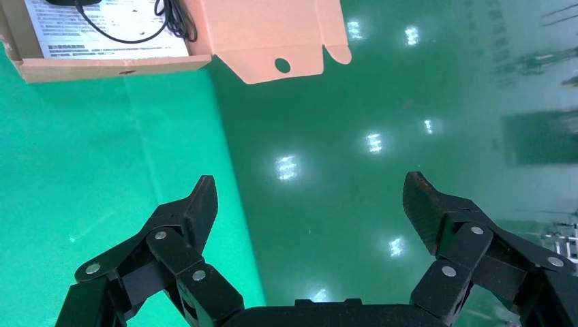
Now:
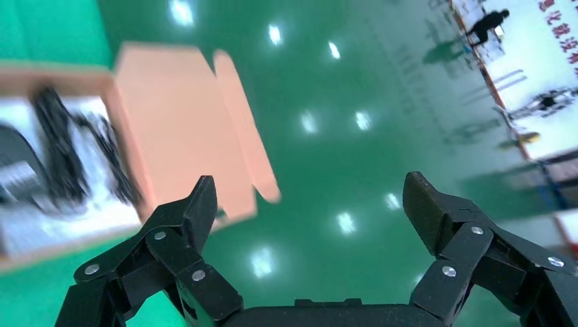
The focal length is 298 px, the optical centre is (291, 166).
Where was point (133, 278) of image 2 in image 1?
on the gripper
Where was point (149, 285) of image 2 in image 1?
on the gripper
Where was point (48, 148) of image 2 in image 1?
out of view
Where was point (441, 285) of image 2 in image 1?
on the gripper
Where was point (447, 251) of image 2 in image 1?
on the gripper
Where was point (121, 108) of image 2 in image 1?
out of view
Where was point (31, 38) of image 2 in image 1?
out of view
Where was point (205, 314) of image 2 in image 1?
on the gripper
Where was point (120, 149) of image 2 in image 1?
out of view
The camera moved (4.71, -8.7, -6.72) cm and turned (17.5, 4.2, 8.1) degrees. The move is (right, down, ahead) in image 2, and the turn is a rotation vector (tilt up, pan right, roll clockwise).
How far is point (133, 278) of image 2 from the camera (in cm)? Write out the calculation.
In image 1: it moves with the camera, so can't triangulate
Depth ≈ 9.2 cm
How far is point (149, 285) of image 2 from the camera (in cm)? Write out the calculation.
In image 1: it moves with the camera, so can't triangulate
Depth ≈ 9.9 cm
